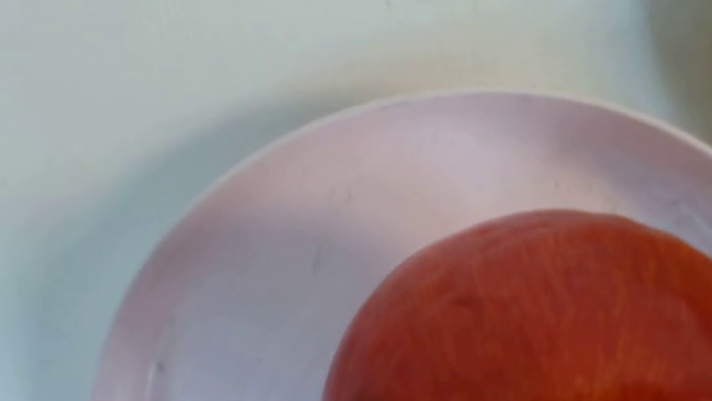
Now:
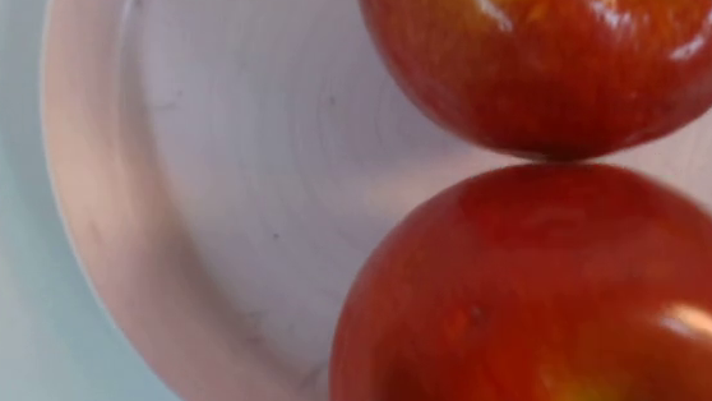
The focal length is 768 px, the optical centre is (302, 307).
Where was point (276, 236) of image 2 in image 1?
out of view
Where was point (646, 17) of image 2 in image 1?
out of view
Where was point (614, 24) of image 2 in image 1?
out of view
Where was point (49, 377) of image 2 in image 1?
out of view
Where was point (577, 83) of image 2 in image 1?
out of view
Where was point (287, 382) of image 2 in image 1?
out of view
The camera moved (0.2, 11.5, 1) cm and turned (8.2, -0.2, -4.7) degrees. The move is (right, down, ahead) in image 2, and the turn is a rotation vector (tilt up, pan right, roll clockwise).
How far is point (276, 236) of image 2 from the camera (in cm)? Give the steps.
Match in image 1: out of view, so can't triangulate
Estimated depth ≈ 19.8 cm
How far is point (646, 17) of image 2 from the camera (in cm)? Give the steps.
Match in image 1: out of view, so can't triangulate
Estimated depth ≈ 10.8 cm
